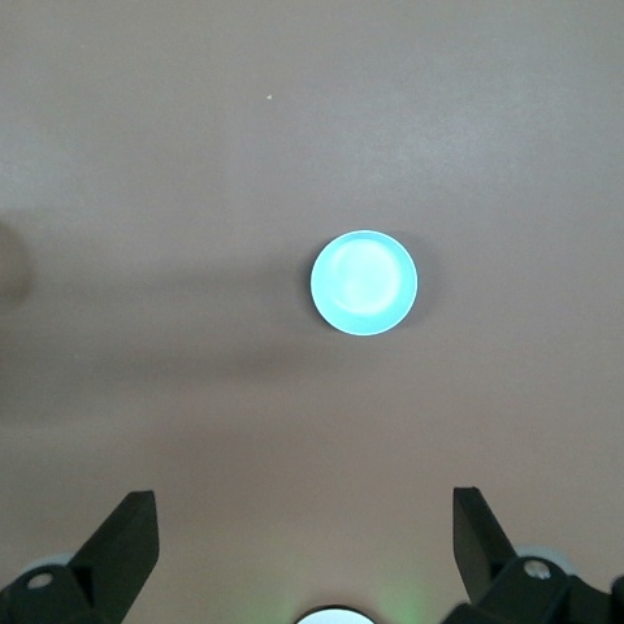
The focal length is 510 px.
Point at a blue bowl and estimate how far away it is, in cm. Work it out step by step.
Location: (363, 272)
Endpoints: (311, 282), (416, 282)
Apparent size = 416 - 311 = 105 px
Actual size ≈ 12.1 cm
Distance = focal length * actual size / apparent size = 510 * 12.1 / 105 = 58.8 cm
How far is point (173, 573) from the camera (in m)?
0.711
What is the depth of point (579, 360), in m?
0.632
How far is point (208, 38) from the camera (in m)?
0.551
